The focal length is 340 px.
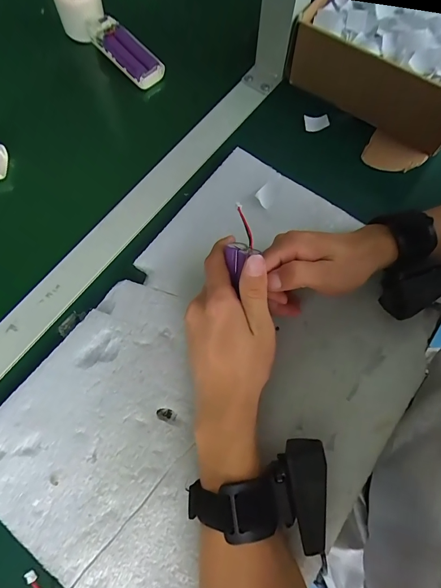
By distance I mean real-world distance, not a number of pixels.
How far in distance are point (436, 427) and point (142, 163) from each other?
2.059ft

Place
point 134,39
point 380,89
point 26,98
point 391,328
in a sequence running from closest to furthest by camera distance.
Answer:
1. point 391,328
2. point 380,89
3. point 134,39
4. point 26,98

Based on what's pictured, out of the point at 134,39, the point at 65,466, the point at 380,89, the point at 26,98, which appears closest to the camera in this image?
the point at 65,466

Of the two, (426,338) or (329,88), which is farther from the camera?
(329,88)

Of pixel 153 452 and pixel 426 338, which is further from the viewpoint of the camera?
pixel 426 338

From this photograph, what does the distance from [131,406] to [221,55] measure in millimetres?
459

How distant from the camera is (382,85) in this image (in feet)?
1.170

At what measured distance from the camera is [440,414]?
0.914 ft

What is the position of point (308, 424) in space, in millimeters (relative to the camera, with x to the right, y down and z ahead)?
(76, 112, 290)

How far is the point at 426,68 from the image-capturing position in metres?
0.356

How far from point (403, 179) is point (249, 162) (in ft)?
0.609

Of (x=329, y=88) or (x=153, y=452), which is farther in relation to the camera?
(x=329, y=88)

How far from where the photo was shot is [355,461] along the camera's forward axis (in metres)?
0.279

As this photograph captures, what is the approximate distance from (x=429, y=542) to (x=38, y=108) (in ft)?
2.695

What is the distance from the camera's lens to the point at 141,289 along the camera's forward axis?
0.323 metres

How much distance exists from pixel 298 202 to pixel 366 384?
0.626 ft

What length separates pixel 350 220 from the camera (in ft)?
1.146

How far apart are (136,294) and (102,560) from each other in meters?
0.212

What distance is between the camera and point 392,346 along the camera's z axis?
0.308 m

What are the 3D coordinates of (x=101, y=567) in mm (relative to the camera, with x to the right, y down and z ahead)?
(-90, 207, 253)

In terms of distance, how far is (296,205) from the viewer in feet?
1.151

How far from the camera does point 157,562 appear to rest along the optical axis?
25.6cm

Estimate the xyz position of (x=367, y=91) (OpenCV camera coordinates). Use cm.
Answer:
(16.3, -22.4, 37.1)
